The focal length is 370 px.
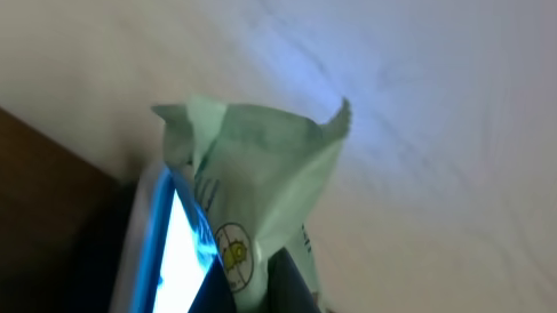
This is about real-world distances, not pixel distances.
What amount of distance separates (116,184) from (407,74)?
18.1 cm

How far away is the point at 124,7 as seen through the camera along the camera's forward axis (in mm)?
163

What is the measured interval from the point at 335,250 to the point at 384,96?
0.130m

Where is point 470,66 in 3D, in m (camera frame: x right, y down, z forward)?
(0.094, -0.044, 0.188)

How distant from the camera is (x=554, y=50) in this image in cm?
18.5

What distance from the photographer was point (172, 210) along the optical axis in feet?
0.436

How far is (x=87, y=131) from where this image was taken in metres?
0.205

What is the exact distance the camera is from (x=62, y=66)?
7.07 inches

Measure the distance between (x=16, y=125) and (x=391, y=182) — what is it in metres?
0.221

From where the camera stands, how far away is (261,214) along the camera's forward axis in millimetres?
81

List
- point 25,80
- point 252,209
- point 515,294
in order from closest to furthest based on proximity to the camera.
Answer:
point 252,209, point 25,80, point 515,294

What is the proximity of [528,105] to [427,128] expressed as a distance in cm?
5.1

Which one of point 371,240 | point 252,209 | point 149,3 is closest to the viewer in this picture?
point 252,209

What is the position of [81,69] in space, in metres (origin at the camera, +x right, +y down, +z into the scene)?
(-0.101, -0.045, 0.181)

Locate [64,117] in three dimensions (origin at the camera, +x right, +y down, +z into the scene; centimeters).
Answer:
(-12.1, -2.2, 19.9)

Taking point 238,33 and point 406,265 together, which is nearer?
point 238,33

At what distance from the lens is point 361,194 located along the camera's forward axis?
24.2 centimetres

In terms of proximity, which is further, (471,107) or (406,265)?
(406,265)

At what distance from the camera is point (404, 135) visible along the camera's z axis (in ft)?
0.702

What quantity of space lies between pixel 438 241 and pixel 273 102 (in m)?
0.164

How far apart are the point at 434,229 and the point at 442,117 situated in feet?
0.307

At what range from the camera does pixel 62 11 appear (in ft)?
0.533

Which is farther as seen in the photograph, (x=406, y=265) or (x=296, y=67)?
(x=406, y=265)
